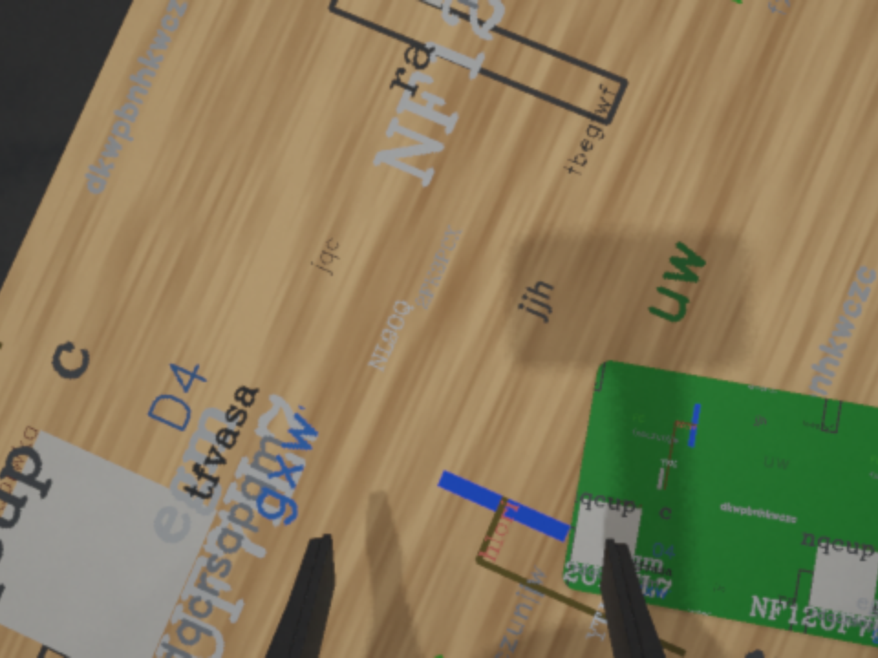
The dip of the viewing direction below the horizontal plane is 85 degrees.
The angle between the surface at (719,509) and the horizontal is 0 degrees.
